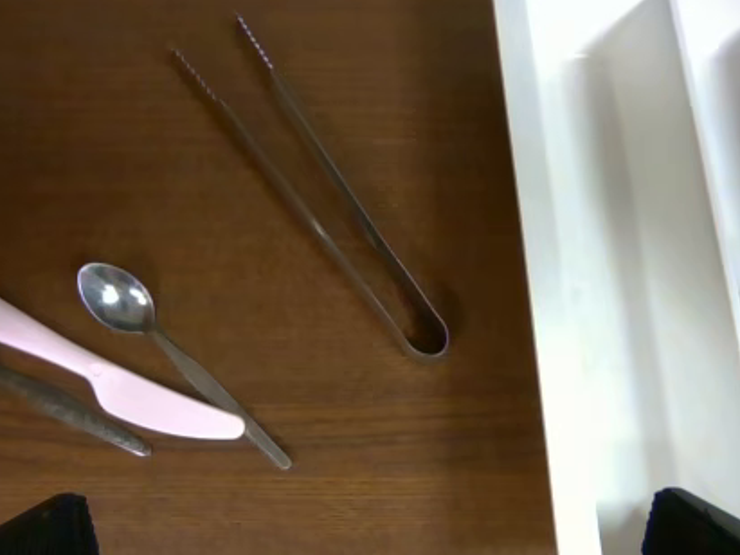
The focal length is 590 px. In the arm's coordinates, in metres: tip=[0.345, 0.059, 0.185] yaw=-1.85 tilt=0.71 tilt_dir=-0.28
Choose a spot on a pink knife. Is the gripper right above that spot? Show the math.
Pink knife: pixel (87, 359)
Where the gripper would land: (367, 486)
Offset right in the picture ≈ -0.141 m
Offset up in the picture ≈ 0.059 m
Picture right, in the arm's axes = (cos(yaw), sin(yaw)) = (cos(-1.85), sin(-1.85)) = (-0.276, -0.961)
Picture up, in the arm's axes = (-sin(yaw), cos(yaw)) = (0.961, -0.276)
Move = offset right × picture right + offset up × picture up = -0.141 × (-0.276, -0.961) + 0.059 × (0.961, -0.276) = (0.096, 0.119) m
Target = tip + move = (0.345, 0.059) + (0.096, 0.119) = (0.441, 0.178) m
Length of the move = √(0.096² + 0.119²) = 0.153 m
Lined up (within 0.02 m)? 0.153 ≥ 0.02, so no
